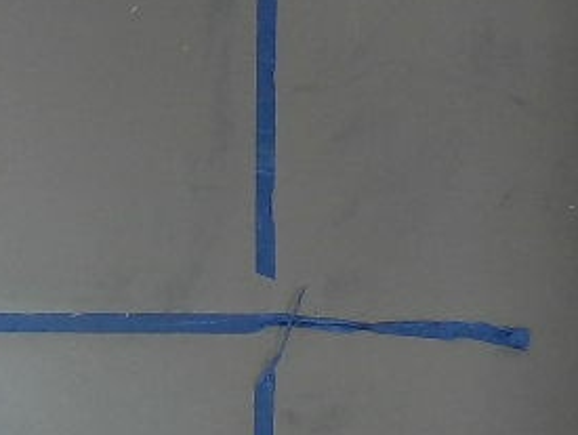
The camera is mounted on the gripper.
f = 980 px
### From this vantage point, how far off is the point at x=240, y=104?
495 millimeters

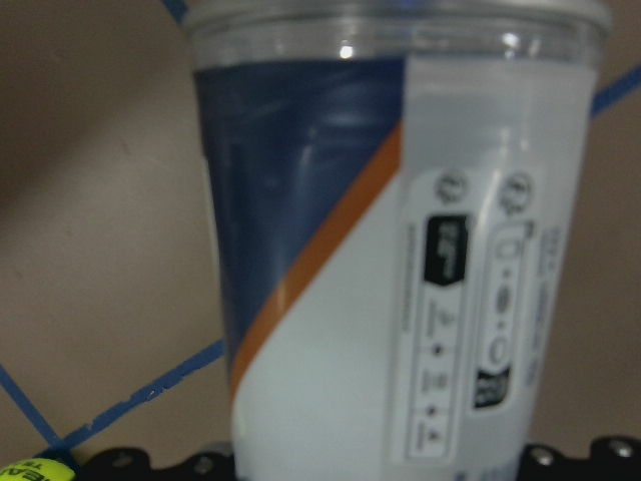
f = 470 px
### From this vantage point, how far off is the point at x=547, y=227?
213 millimeters

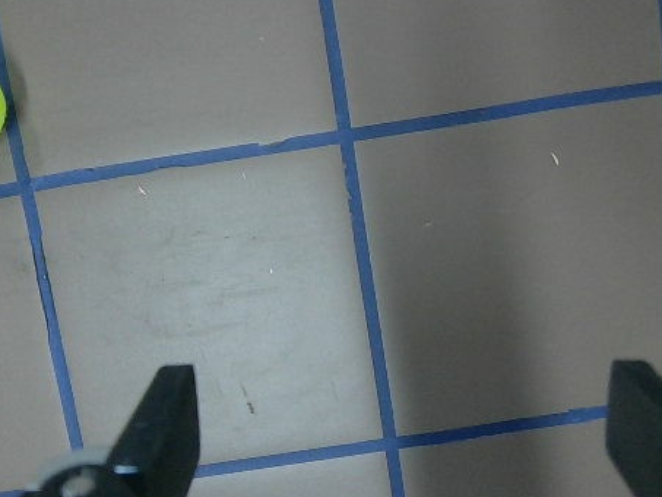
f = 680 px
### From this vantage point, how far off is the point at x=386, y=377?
519 millimeters

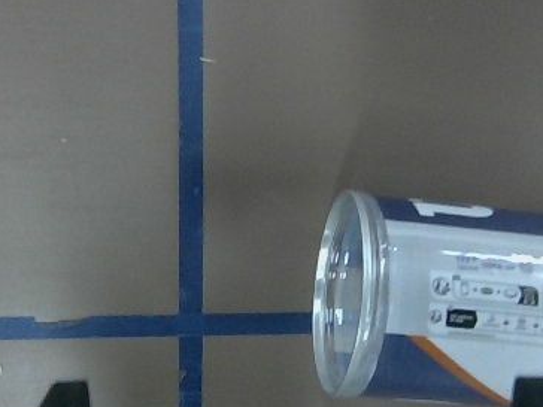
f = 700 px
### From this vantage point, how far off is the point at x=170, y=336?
288 millimeters

